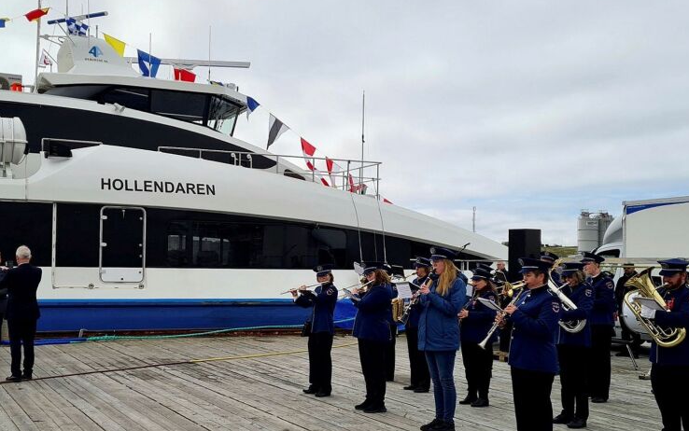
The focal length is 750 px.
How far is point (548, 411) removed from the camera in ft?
18.3

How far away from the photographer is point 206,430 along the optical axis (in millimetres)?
6550

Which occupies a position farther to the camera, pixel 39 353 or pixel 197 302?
pixel 197 302

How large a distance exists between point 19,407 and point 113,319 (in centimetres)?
585

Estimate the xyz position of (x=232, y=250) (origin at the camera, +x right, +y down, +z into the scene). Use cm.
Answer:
(-212, 67, 1424)

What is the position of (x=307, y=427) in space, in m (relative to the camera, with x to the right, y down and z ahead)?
(-0.33, 1.92, 6.80)

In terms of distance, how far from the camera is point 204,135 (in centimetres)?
1534

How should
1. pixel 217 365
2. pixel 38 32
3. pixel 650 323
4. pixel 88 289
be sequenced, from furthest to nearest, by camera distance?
pixel 38 32 > pixel 88 289 > pixel 217 365 > pixel 650 323

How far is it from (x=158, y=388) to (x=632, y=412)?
5.21m

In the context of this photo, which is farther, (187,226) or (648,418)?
(187,226)

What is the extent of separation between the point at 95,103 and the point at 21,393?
7.69m

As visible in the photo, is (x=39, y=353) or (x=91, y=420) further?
(x=39, y=353)

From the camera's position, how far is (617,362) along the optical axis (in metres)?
12.2

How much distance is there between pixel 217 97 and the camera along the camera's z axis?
51.6 feet

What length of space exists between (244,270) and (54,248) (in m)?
3.41

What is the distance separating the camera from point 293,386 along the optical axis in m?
8.99

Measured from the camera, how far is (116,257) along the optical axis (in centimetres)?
1330

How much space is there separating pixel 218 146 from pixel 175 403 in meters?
8.50

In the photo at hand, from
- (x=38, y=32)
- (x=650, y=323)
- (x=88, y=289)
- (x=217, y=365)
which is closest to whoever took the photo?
(x=650, y=323)

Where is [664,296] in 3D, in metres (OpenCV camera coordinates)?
(2.72, 0.69, 6.41)

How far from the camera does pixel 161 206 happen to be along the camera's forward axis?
1365cm

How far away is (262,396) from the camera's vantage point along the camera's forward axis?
8256 millimetres

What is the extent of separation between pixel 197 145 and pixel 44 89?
137 inches
